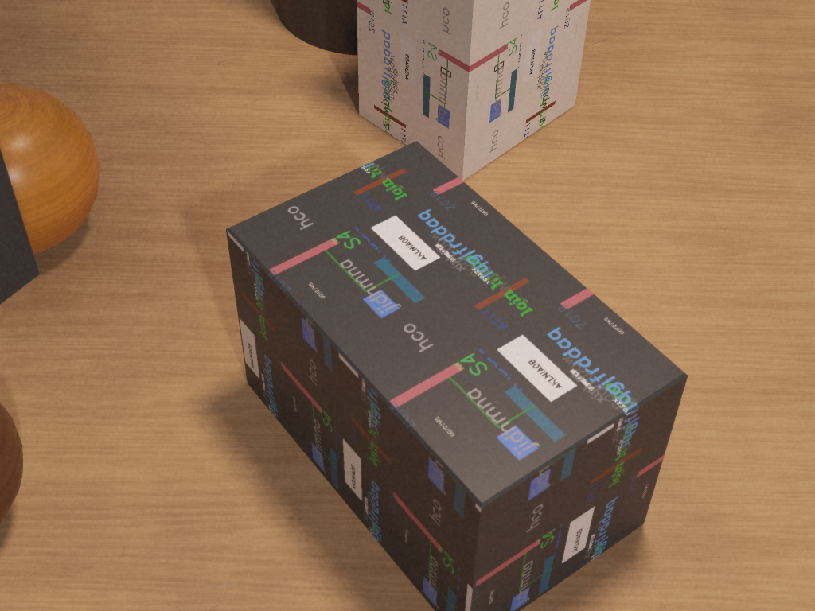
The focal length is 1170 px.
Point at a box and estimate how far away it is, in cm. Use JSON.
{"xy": [451, 380], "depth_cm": 30.3}
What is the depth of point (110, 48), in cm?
52.6
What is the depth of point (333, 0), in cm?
50.6
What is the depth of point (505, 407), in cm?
29.7
